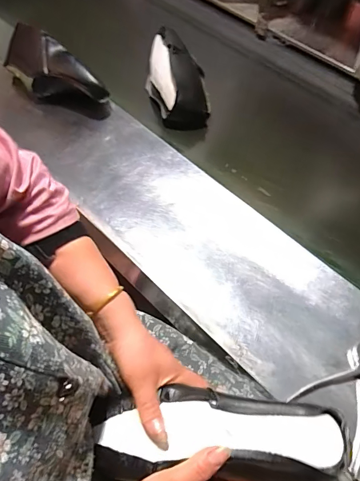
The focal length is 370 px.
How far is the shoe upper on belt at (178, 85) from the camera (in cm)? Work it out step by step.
Edge pixels: (165, 26), (183, 131)
True span ≈ 23.6 cm
Span in pixels = sqrt((183 - 165)^2 + (131 - 26)^2) = 107 px
Distance = focal length * true span / span in pixels = 370 * 23.6 / 107 = 81.6 cm
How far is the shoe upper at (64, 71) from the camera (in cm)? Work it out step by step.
Edge pixels: (14, 30), (108, 117)
True span ≈ 25.9 cm
Span in pixels = sqrt((108 - 14)^2 + (117 - 30)^2) = 128 px
Distance = focal length * true span / span in pixels = 370 * 25.9 / 128 = 74.9 cm
